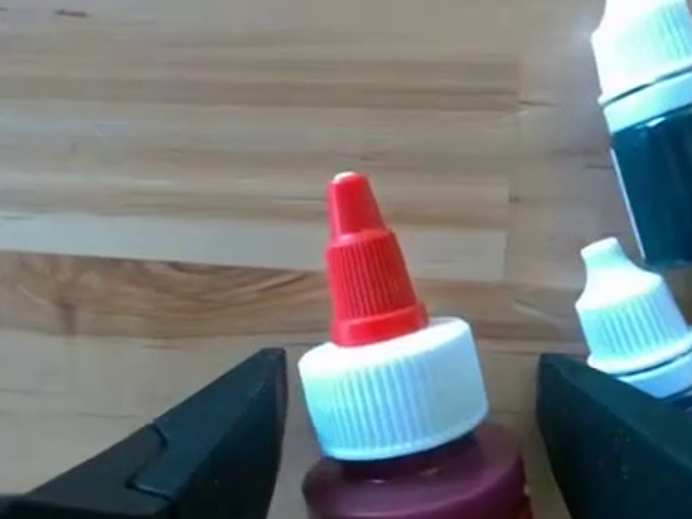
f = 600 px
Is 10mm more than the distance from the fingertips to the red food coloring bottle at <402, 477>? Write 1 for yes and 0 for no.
0
